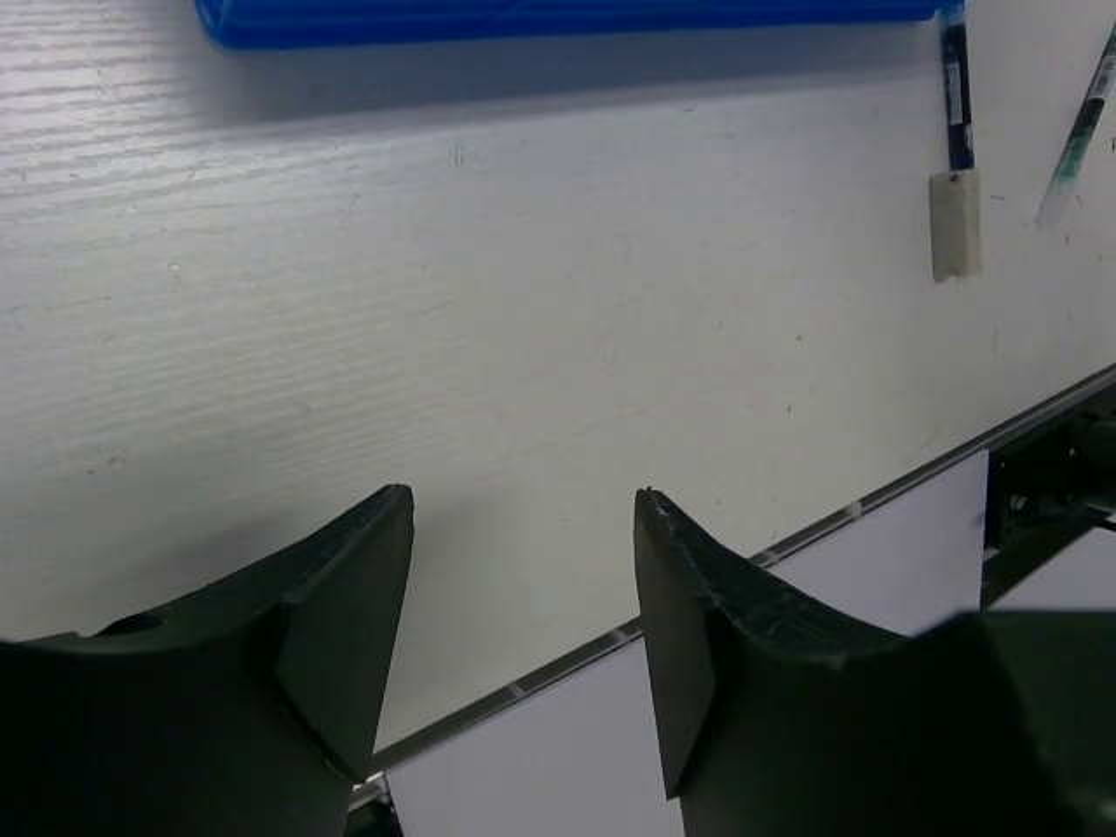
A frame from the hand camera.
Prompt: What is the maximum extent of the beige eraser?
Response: Approximately 5.4 centimeters.

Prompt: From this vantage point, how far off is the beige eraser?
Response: Its depth is about 35.0 centimeters.

